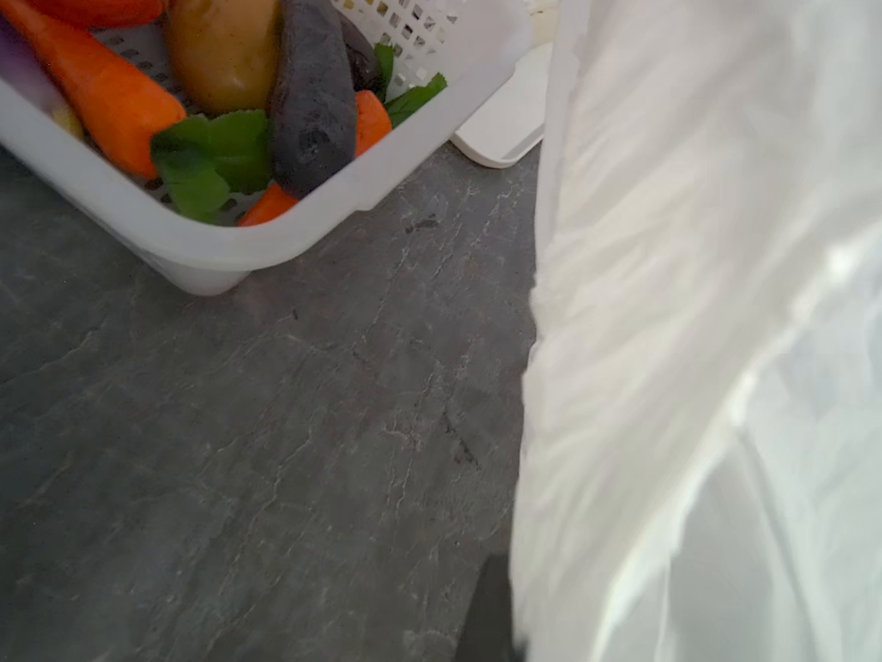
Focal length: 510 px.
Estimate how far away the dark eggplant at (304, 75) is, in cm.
23.8
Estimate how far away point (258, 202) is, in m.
0.25
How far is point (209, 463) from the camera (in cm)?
22.0
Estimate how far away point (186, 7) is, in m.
0.26
